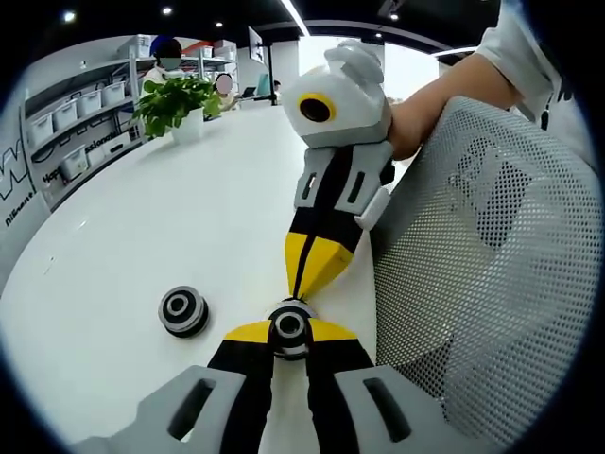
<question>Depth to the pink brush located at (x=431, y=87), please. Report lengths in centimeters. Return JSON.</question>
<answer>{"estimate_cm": null}</answer>
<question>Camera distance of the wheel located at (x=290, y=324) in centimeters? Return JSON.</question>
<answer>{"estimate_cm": 12.7}</answer>
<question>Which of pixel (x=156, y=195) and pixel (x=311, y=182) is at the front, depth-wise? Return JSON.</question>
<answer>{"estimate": "pixel (x=311, y=182)"}</answer>
